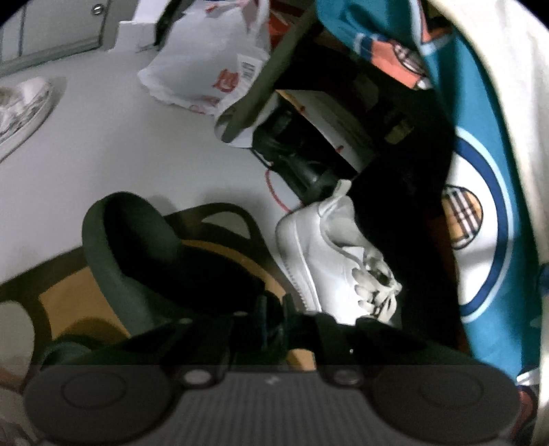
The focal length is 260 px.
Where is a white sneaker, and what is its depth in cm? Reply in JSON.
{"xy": [329, 254], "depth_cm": 26.8}
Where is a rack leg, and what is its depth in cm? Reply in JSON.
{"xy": [264, 79], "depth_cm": 30.8}
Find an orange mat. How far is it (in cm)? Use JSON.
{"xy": [72, 305], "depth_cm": 18.2}
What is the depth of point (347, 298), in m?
0.25
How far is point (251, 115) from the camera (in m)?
0.37
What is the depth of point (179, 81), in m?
0.33
